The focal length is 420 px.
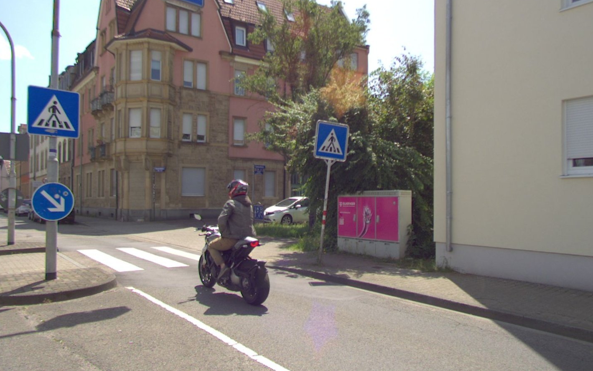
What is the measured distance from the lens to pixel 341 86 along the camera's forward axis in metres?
11.1

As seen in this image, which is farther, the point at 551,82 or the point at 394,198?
the point at 394,198

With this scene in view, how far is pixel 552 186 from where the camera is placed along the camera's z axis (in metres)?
7.22

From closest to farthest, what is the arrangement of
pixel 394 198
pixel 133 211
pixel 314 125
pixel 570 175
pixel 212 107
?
pixel 570 175 < pixel 314 125 < pixel 394 198 < pixel 133 211 < pixel 212 107

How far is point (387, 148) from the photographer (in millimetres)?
10459

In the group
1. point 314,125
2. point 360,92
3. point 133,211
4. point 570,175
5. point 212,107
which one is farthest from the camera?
point 212,107

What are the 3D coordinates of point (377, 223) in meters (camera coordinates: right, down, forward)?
(1.97, 0.89, 10.19)

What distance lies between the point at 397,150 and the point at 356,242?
246cm

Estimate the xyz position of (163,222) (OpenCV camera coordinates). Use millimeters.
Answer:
(-6247, 1687, 19405)

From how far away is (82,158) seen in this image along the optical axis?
32795 mm

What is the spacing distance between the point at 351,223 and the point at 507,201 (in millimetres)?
3976

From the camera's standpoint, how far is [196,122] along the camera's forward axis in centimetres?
2683

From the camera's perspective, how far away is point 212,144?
89.5ft

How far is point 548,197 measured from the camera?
7.28 metres

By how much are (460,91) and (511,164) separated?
177cm

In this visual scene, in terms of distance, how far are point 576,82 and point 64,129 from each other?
135ft

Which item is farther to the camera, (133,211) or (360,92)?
(133,211)

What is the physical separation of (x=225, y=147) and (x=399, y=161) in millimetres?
18650

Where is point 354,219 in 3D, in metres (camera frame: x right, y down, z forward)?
(1.47, 0.85, 10.76)

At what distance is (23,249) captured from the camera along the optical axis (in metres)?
9.11

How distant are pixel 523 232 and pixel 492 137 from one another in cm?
178

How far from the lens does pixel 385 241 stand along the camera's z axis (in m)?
10.0

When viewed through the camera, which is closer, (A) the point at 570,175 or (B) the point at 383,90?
(A) the point at 570,175
